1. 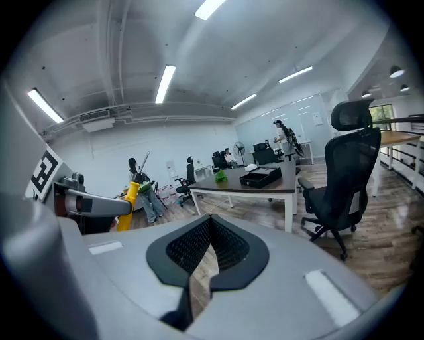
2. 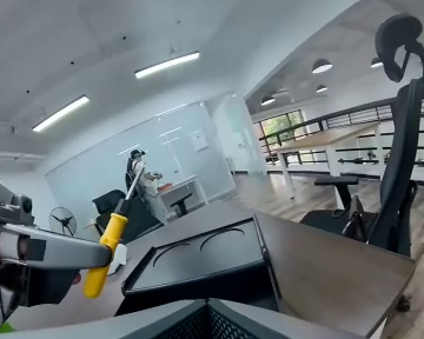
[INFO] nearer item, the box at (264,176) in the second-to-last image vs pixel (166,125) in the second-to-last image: the box at (264,176) in the second-to-last image
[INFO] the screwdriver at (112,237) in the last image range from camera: 0.5 feet
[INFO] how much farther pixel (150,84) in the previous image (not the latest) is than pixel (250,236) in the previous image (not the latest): 6.9 feet
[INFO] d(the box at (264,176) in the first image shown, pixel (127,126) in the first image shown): 13.1 feet
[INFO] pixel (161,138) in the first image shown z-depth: 10.7 feet
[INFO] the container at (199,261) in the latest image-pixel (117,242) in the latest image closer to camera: pixel (117,242) in the latest image
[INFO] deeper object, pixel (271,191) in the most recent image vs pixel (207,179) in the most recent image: pixel (207,179) in the most recent image
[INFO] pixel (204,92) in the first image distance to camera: 11.5 feet
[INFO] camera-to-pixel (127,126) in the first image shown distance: 8.5 feet
